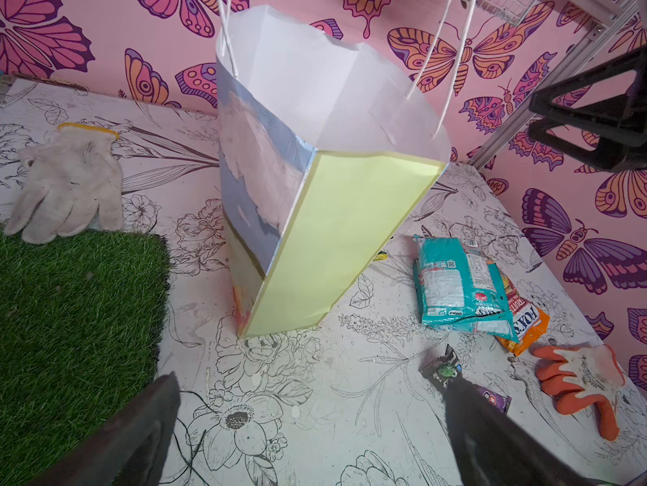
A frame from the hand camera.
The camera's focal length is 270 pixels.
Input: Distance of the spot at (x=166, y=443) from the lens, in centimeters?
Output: Approx. 8.7 centimeters.
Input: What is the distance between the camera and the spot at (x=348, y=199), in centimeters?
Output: Approx. 19.8 centimeters.
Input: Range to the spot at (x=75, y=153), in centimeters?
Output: Approx. 37.3 centimeters.
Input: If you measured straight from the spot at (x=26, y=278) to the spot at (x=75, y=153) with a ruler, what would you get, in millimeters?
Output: Approx. 192 millimeters.
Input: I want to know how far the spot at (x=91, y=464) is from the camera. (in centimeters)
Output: Approx. 5.8 centimeters.
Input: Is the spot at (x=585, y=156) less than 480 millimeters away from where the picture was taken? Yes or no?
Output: Yes.
